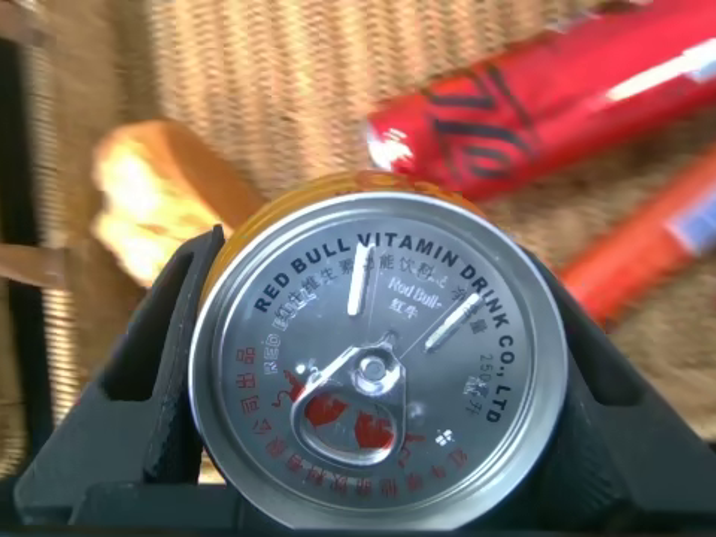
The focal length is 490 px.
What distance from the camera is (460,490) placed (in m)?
0.088

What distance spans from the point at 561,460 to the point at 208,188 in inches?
6.28

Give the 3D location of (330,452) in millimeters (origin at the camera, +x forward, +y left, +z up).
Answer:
(86, 5, -33)

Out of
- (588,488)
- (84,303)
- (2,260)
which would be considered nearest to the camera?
(588,488)

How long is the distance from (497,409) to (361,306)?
0.031m

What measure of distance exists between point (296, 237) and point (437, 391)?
0.037m

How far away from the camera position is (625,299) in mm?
214

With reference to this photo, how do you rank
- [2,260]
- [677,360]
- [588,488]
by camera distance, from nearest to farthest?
[588,488]
[2,260]
[677,360]

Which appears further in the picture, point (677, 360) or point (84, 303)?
point (677, 360)

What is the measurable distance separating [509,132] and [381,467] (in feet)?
0.509

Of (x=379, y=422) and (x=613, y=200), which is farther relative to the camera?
(x=613, y=200)

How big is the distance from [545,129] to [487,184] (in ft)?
0.099

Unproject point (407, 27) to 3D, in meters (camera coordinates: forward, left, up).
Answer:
(0.261, -0.026, 0.128)

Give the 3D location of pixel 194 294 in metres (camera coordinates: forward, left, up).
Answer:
(0.102, 0.035, -0.006)

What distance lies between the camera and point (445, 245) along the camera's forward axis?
0.087m

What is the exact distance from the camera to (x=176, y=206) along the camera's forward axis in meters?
0.183

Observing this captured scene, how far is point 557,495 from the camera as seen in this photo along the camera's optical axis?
0.091 m

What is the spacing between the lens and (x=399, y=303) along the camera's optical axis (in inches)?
3.44

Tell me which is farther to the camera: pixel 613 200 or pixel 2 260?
pixel 613 200

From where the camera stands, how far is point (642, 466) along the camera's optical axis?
0.077 metres

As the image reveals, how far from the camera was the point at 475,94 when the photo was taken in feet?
0.659

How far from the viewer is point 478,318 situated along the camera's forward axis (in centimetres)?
8.9

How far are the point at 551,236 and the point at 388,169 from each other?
0.096 metres
